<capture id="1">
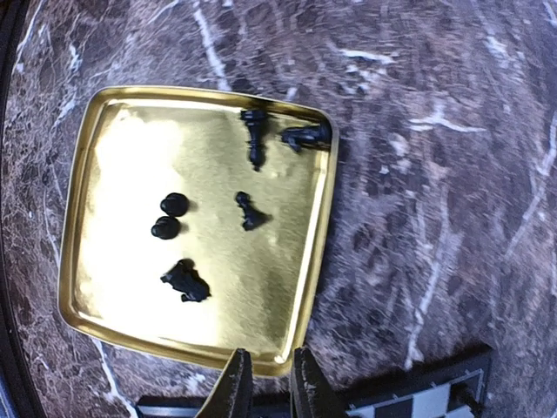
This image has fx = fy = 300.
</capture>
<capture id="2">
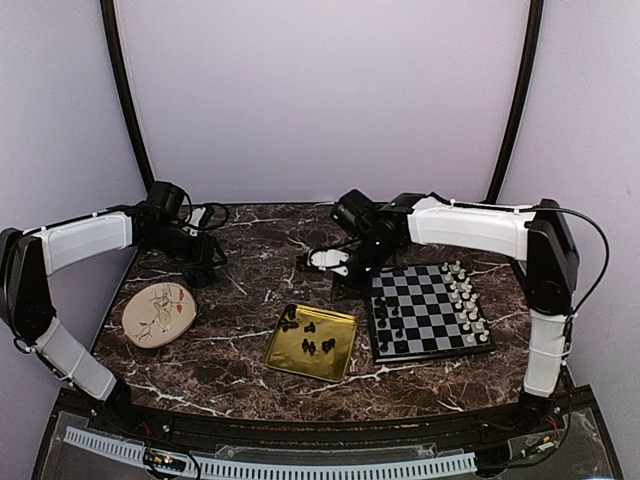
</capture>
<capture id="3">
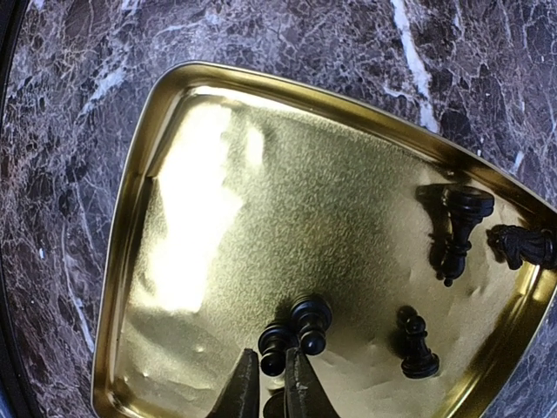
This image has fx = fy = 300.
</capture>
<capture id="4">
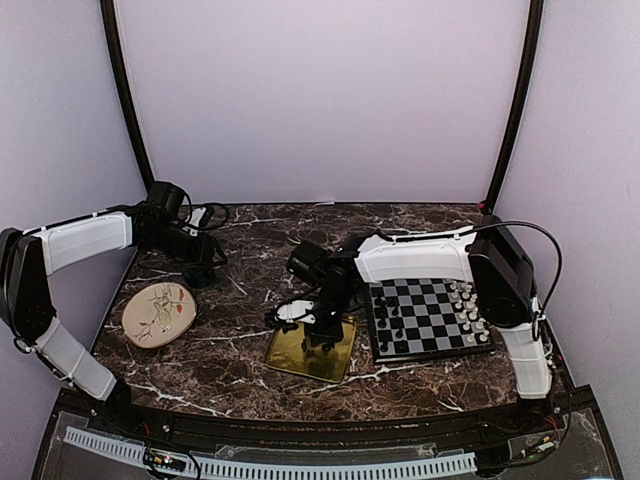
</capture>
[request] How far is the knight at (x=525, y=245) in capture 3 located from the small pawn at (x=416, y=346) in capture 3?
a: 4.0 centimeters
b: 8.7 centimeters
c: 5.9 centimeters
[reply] c
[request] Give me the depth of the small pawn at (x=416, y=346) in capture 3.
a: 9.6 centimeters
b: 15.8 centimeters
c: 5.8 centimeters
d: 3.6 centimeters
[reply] a
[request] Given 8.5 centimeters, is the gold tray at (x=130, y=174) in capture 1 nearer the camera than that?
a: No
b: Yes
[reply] a
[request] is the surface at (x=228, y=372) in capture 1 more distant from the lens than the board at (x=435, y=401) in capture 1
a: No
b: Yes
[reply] a
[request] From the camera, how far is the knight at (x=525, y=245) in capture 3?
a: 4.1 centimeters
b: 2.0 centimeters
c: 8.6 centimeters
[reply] c
